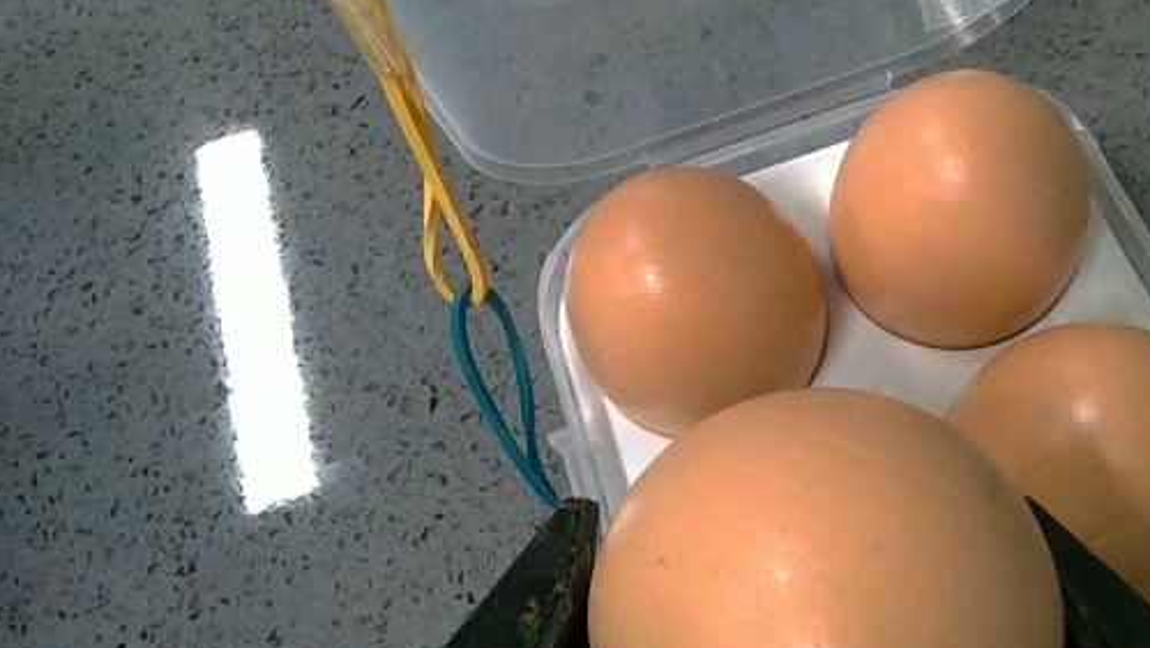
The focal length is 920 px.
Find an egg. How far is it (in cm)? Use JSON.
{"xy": [826, 621], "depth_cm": 6.8}
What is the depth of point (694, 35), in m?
0.227
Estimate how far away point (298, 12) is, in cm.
24.2
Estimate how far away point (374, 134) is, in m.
0.221
